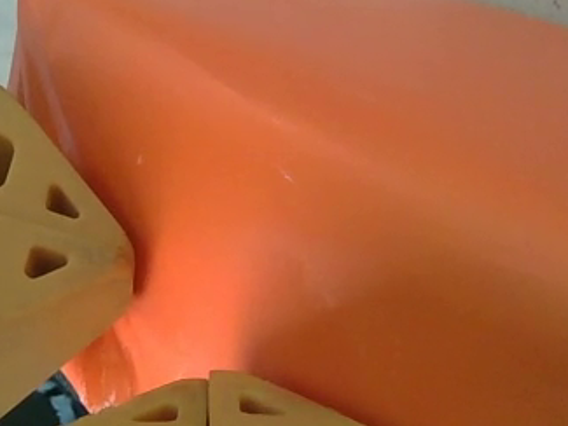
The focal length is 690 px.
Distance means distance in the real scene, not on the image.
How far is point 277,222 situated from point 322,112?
1.5 centimetres

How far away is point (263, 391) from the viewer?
0.087m

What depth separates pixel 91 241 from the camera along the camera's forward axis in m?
0.102

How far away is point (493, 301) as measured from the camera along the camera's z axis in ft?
0.227

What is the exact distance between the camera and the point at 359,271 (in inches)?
3.13

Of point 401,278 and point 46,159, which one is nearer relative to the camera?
point 401,278

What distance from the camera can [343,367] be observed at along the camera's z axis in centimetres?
8.4

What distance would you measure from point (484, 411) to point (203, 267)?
0.043m

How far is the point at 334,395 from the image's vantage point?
0.281ft

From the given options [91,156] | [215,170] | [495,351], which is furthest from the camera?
[91,156]

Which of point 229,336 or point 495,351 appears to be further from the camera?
point 229,336

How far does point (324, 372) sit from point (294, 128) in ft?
0.098

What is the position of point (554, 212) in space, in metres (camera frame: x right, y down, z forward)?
(0.026, 0.000, 0.070)

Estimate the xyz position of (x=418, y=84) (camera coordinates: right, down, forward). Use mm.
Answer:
(20, -19, 105)

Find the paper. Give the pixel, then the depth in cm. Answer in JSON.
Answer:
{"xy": [441, 252], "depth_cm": 7.2}

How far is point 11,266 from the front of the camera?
93 mm

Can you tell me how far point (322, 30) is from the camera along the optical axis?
0.125 m
